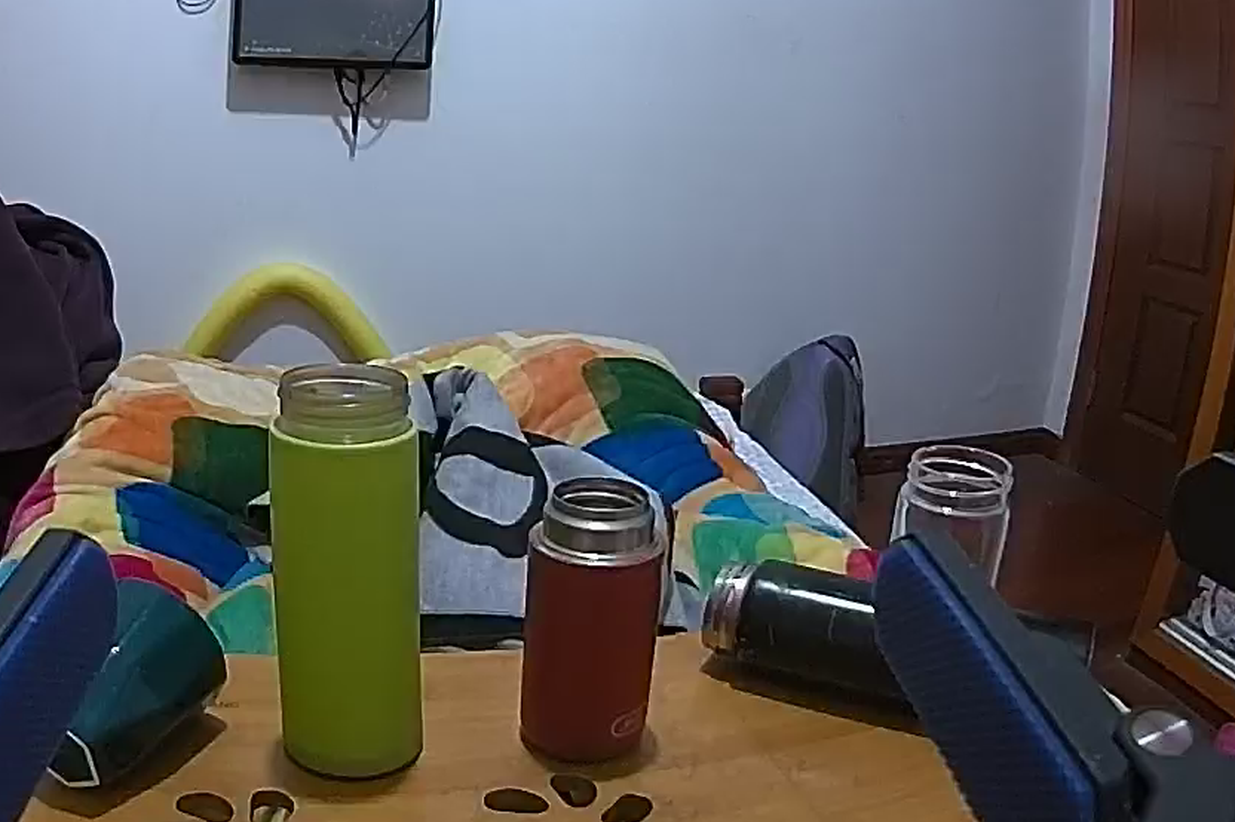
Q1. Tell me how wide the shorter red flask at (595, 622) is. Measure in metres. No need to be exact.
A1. 0.06 m.

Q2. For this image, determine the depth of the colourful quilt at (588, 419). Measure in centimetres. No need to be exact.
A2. 108 cm.

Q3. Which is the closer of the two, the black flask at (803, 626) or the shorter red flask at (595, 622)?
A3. The shorter red flask.

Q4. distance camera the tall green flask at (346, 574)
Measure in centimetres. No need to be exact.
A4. 35 cm.

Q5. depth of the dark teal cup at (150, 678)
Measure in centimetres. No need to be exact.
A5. 35 cm.

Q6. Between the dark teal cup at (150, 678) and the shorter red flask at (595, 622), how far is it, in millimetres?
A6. 195 mm.

